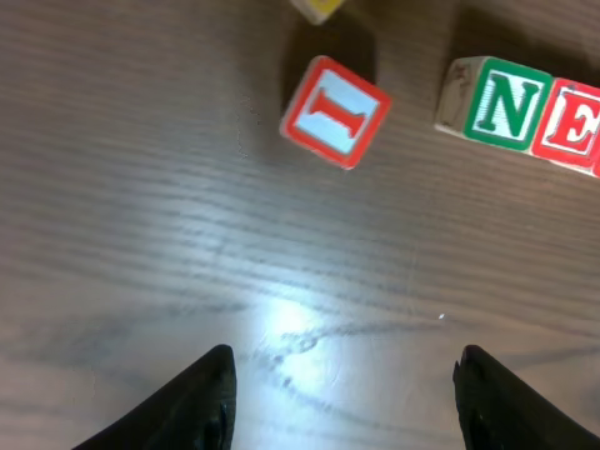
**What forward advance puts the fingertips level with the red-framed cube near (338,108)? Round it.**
Looks like 8 cm.

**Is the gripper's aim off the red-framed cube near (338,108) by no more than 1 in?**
no

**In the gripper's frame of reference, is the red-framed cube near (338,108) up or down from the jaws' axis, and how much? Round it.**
Go 5 cm up.

